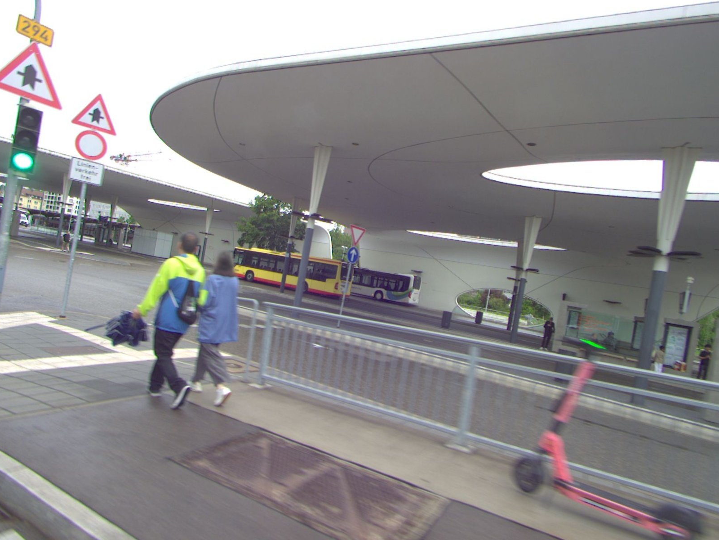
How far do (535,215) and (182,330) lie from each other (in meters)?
22.2

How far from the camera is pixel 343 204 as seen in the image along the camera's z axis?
3017 centimetres

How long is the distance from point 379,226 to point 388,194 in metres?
14.2

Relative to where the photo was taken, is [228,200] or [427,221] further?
[228,200]

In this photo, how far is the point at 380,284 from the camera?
45.3 meters

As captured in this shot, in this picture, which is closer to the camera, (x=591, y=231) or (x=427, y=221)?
(x=591, y=231)

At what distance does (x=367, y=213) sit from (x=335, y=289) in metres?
6.94

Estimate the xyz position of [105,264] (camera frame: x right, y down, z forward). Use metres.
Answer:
(-18.05, -0.34, 30.78)

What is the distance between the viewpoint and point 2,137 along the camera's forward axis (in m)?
33.6

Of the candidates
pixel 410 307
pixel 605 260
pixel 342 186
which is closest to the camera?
pixel 342 186

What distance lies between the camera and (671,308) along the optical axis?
37.8 m

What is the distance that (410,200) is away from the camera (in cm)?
2497

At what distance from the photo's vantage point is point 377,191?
79.8ft

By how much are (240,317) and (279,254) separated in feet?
119

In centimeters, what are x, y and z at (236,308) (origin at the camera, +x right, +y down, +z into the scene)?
(-132, 39, 469)

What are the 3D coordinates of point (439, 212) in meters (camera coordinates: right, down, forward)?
(4.81, -3.35, 27.11)

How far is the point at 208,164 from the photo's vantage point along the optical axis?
25.3m

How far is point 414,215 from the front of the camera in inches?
1177

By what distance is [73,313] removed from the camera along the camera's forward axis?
31.9 ft

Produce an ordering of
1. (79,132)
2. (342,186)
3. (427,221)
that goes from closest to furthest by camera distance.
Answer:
(79,132) → (342,186) → (427,221)

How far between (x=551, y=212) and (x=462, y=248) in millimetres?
22769

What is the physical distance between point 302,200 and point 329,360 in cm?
2282

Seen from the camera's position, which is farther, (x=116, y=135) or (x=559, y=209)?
(x=559, y=209)
